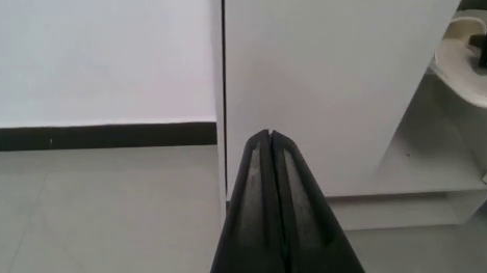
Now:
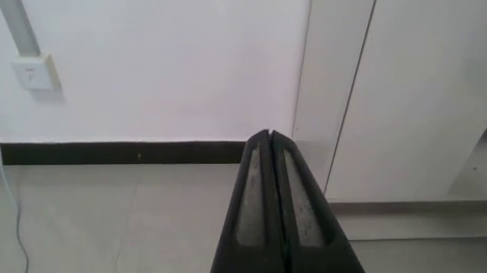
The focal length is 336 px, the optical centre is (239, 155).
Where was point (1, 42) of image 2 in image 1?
out of view
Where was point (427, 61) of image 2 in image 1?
[302, 39]
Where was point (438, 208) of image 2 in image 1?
[374, 195]
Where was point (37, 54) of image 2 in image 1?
out of view
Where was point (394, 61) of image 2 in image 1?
[259, 40]
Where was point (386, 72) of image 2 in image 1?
[251, 54]
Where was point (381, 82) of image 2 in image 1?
[248, 66]
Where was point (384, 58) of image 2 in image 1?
[243, 37]
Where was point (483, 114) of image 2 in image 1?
[391, 102]
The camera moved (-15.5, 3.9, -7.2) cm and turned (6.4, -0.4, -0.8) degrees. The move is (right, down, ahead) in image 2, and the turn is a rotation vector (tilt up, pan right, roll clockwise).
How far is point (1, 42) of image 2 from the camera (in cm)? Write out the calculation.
Match in image 1: out of view, so can't triangulate
Depth by eye ≈ 55.7 cm
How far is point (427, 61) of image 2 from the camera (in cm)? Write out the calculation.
Match in image 1: (302, 39)
Lens distortion: small
With the camera's turn undone = (302, 39) rotated by (-6.4, 0.4, 0.8) degrees = (304, 80)
Disparity in x = 304 - 427 = -123 px
Pixels from centre = 304 - 239 = 65 px
Depth = (focal length * move right - pixels from centre * move ahead) / disparity = (336 * (-15.5) - 65 * (-7.2)) / (-123) = (-5208 - (-468)) / (-123) = -4740 / (-123) = 38.5 cm
